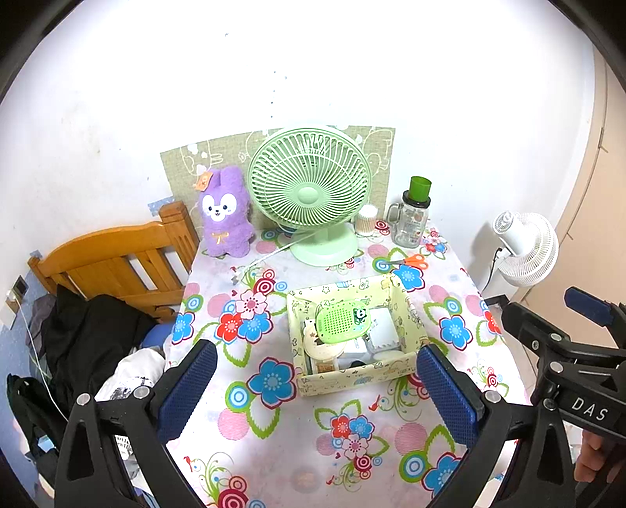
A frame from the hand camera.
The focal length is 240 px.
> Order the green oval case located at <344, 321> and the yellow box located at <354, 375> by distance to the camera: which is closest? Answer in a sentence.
Between the green oval case located at <344, 321> and the yellow box located at <354, 375>, the one closer to the camera is the yellow box.
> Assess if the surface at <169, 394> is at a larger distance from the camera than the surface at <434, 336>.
nope
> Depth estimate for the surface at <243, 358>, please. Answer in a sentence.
Seen from the camera, the surface at <243, 358> lies at a depth of 16.1 inches.
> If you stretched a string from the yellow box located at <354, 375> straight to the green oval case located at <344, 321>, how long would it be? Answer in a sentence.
The straight-line distance between the yellow box located at <354, 375> and the green oval case located at <344, 321> is 4.0 inches.
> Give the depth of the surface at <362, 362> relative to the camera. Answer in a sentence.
The camera sees the surface at <362, 362> at a depth of 15.3 inches.
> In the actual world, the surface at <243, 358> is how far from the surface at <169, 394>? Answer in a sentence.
The Euclidean distance from the surface at <243, 358> to the surface at <169, 394> measures 14.5 inches.
